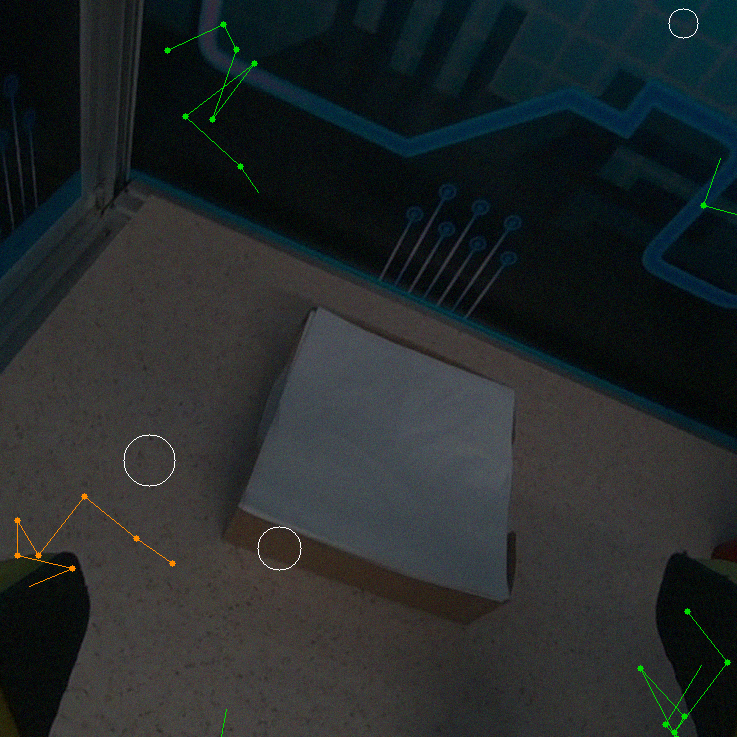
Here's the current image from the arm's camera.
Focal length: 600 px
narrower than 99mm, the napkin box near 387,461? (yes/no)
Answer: no
